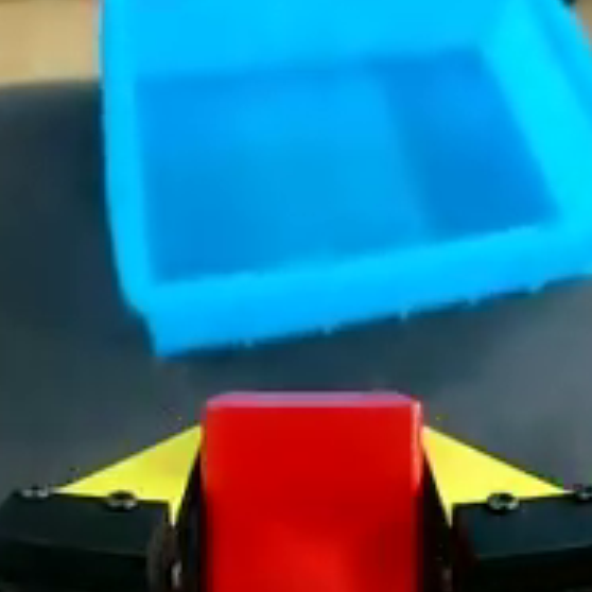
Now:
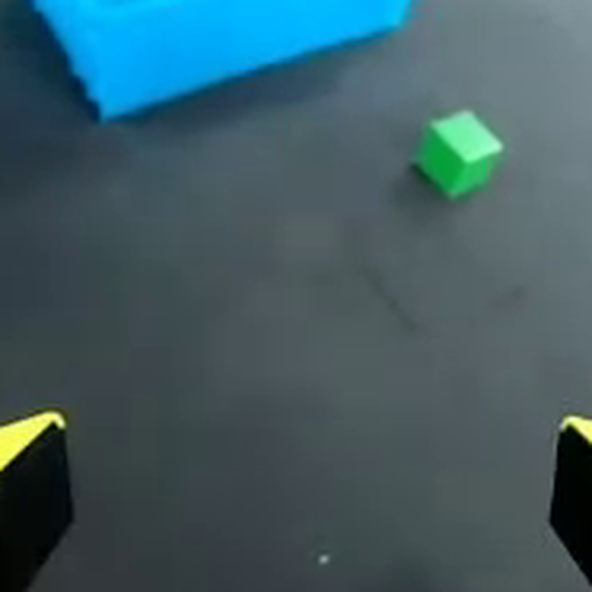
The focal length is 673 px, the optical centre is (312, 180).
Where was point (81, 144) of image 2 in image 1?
[127, 382]
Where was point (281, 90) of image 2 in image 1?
[406, 360]
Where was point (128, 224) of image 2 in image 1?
hidden
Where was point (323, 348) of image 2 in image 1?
out of view
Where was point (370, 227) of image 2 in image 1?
out of view
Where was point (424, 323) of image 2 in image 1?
out of view
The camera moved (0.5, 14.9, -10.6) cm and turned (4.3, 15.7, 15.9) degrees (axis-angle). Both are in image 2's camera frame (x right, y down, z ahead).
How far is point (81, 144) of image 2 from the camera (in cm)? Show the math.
In image 1: (127, 382)
Lens distortion: too large to triangulate
Depth: about 33.7 cm
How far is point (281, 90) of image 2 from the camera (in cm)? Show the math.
In image 1: (406, 360)
Lens distortion: small
With the camera's turn undone = (406, 360) rotated by (-4.3, -15.7, -15.9) degrees = (276, 405)
Parallax in y = 405 - 90 = 315 px
Pixels from centre = 405 - 180 = 225 px
Depth = (focal length * move down - pixels from centre * move ahead) / parallax = (673 * 14.9 - 225 * (-10.6)) / 315 = (10027.7 - (-2385)) / 315 = 12412.7 / 315 = 39.4 cm
